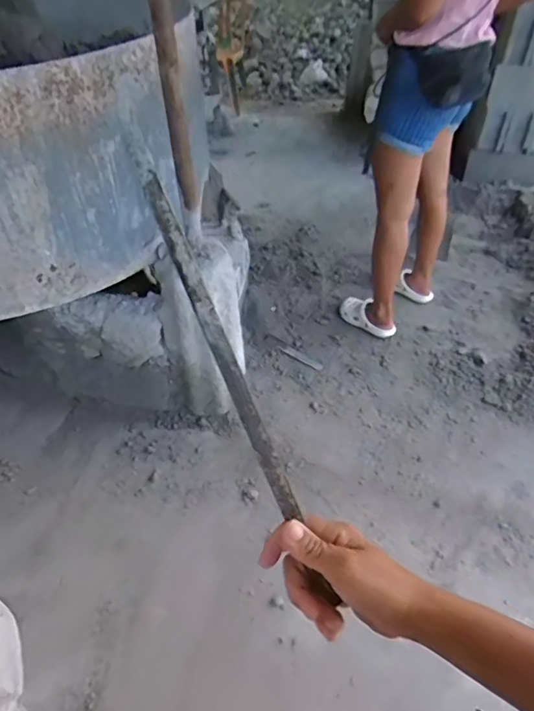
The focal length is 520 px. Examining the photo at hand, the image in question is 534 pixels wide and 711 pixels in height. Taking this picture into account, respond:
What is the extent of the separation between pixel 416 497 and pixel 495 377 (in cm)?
62.3

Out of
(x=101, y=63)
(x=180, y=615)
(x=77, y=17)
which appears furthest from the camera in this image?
(x=77, y=17)

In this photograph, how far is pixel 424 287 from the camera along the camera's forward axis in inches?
88.08

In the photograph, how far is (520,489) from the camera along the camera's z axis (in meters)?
1.494

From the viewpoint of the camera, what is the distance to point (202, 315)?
1.195 ft

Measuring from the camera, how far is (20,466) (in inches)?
61.64

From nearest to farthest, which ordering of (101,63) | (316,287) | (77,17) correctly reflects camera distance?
(101,63)
(77,17)
(316,287)

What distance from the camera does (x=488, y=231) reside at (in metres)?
2.664

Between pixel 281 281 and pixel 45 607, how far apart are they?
156.2 centimetres

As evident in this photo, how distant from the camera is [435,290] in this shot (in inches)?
88.16

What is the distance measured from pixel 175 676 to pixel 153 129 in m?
1.285

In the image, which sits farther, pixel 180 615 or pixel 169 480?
pixel 169 480

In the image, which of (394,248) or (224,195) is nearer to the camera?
(224,195)

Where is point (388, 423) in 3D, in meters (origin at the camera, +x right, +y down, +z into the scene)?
(0.396, 0.223, 1.680)

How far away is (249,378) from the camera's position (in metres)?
1.816

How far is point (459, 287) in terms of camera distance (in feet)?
7.472

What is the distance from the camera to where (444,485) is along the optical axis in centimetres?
148.6

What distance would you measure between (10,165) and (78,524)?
92.5cm

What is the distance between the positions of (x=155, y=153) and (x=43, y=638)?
1.189 metres

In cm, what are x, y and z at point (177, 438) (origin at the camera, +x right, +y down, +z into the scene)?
(-28.3, 26.2, 163.7)

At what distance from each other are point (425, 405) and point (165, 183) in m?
1.086

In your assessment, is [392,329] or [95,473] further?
[392,329]

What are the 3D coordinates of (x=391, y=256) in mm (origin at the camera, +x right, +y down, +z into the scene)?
(480, -383, 1981)
